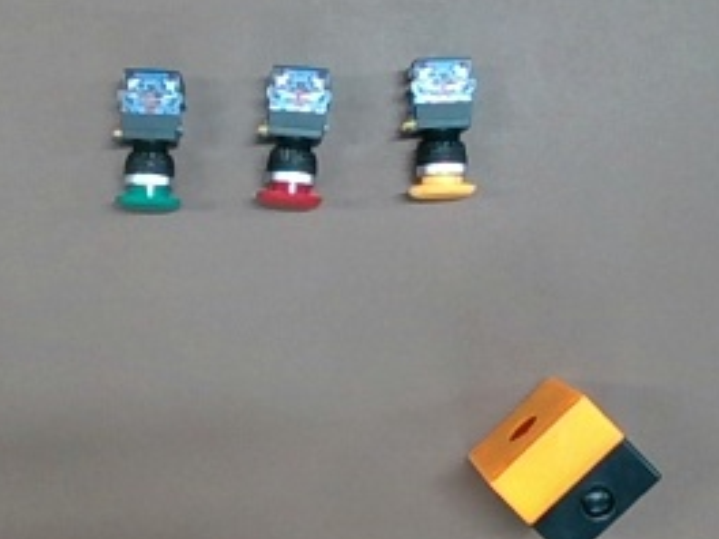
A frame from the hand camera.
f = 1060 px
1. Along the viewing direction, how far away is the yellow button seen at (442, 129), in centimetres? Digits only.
62.8
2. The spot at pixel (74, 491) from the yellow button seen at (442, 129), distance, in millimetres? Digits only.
315
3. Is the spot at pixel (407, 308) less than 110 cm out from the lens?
Yes
